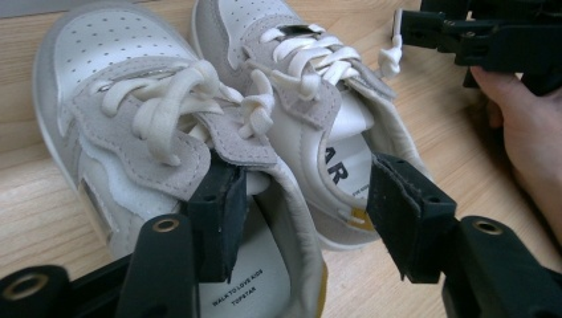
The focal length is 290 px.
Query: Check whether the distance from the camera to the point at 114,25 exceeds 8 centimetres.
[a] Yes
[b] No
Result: [a]
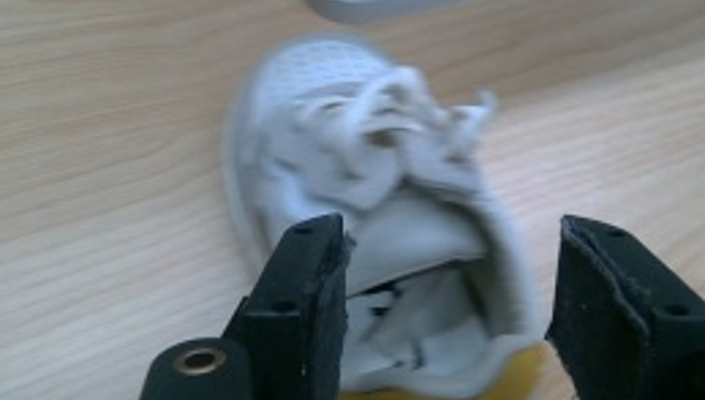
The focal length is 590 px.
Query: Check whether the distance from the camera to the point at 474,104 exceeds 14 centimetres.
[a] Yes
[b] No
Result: [a]
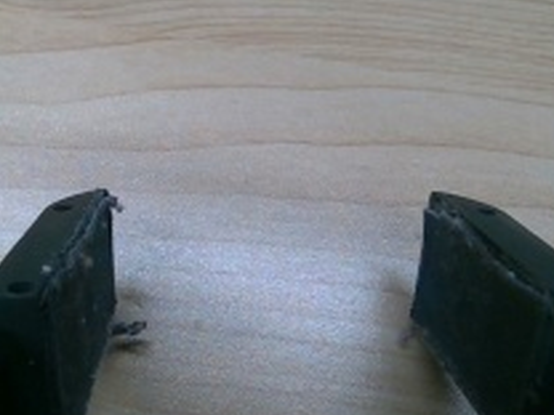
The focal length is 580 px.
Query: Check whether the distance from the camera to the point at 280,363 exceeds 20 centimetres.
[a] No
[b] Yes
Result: [a]
